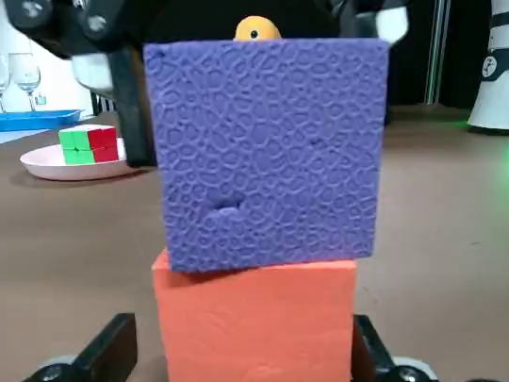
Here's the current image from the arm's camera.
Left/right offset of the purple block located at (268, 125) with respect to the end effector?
Right by 10 mm.
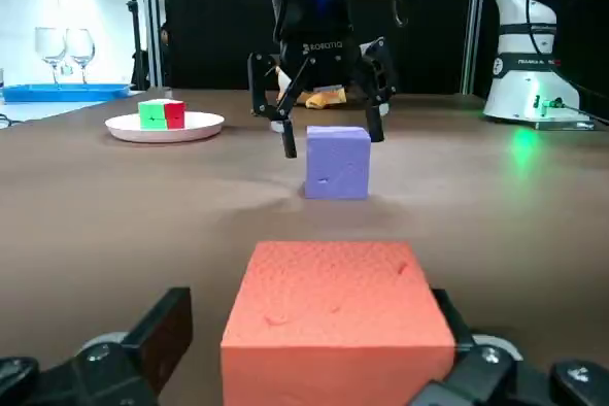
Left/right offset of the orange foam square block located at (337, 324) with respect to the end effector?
Right by 11 mm.
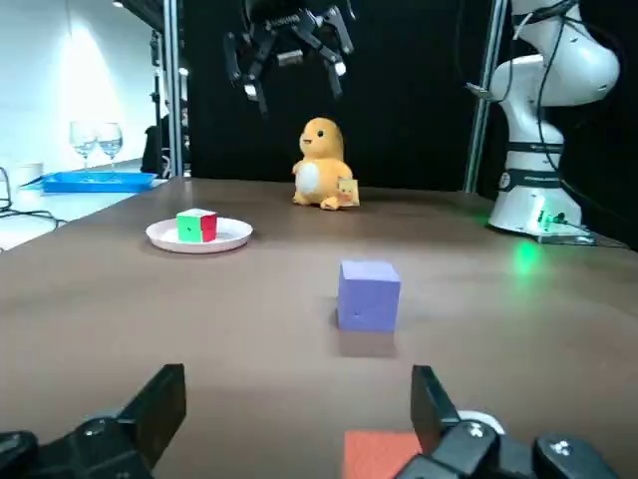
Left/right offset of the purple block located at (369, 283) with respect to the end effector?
Right by 55 mm.
